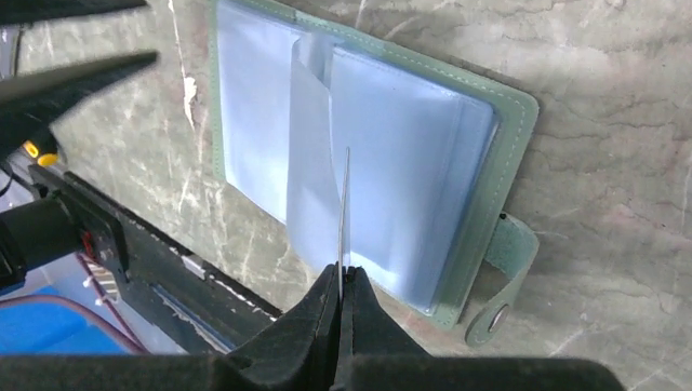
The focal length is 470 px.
Query: If I'm looking through this camera, how far away is the spot at column 393, row 324 in inches? A rough figure will do.
Result: 4
Query: Not the pixel distance, the real one: how far is the spot at column 649, row 62 from the spot at column 366, row 174 in inches? A rough figure will do.
Result: 4
Query: which one closer to camera, the spot at column 155, row 105 or the spot at column 585, row 144?
Result: spot at column 585, row 144
Query: What is the depth value of the spot at column 649, row 62 in inches? A rough figure will do.
Result: 5
Query: What's the z-distance of the spot at column 571, row 209 from the camera in inches? A rough figure will do.
Result: 6
